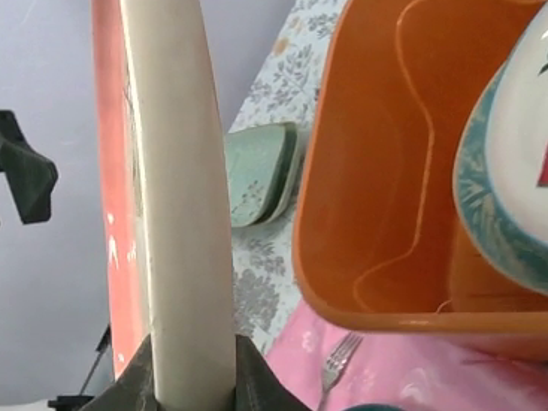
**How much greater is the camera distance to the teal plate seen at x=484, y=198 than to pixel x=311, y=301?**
Looks like 7.7 cm.

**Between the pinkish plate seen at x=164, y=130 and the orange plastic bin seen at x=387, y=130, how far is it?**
Straight line: 37.6 cm.

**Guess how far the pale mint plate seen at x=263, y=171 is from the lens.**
About 73.2 cm from the camera.

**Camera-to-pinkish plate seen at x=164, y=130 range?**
Its depth is about 9.4 cm.

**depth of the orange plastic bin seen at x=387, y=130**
45.4 cm or so.

